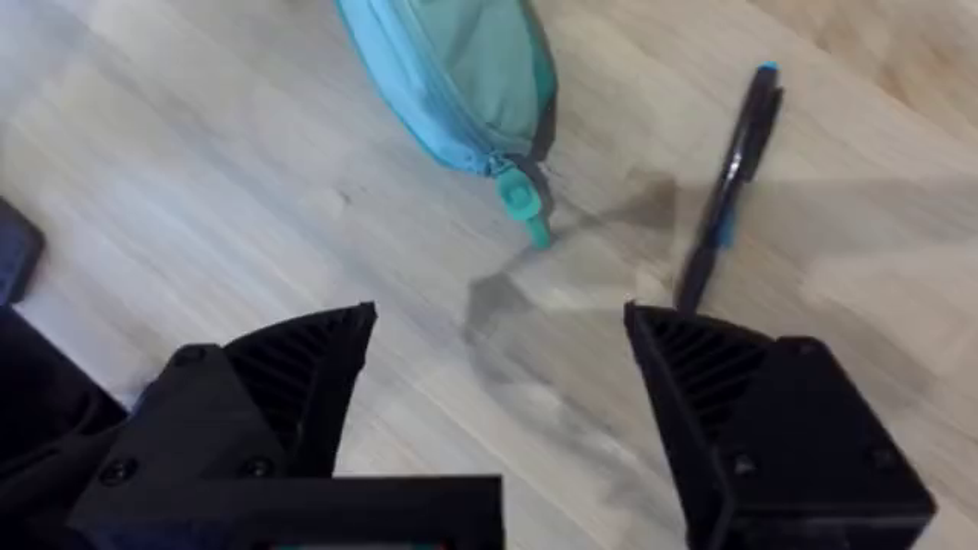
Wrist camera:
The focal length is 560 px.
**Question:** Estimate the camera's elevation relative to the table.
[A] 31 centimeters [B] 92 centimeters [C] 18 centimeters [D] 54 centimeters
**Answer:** A

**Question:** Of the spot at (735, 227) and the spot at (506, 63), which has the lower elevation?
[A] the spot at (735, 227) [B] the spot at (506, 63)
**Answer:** A

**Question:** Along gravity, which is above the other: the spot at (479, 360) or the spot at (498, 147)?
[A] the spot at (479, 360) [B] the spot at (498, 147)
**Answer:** B

